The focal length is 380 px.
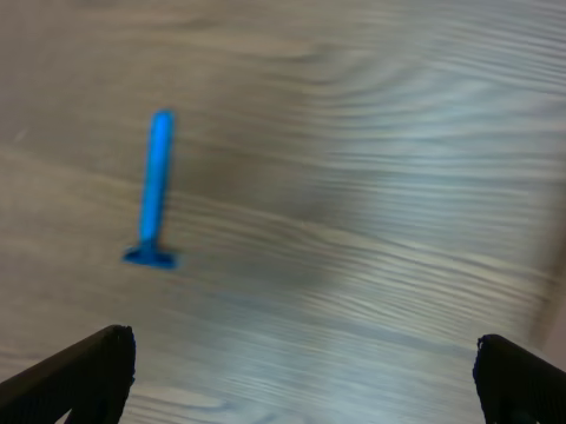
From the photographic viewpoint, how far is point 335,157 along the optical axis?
27.2 centimetres

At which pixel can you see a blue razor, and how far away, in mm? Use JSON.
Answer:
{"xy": [155, 187], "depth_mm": 290}

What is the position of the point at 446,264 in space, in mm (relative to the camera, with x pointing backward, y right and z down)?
(-275, 120, 39)

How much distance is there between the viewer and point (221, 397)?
1.027 feet

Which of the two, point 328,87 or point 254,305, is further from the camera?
point 254,305

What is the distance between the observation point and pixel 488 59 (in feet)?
0.82

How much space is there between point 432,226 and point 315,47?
0.495 ft

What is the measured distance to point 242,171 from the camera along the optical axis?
0.28 meters

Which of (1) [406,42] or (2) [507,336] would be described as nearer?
(1) [406,42]

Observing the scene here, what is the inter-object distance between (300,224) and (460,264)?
0.12 meters

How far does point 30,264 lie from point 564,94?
1.361 ft

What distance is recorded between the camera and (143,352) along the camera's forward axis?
0.31 m

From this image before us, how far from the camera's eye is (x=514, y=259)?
0.27 meters

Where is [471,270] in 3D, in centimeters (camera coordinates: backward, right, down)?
(-27.4, 13.9, 4.3)

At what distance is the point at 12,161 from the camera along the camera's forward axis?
300mm

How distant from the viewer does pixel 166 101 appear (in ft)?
0.92

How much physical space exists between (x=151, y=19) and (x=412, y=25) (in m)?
0.18

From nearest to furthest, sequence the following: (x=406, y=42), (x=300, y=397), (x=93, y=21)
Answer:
(x=406, y=42) → (x=93, y=21) → (x=300, y=397)
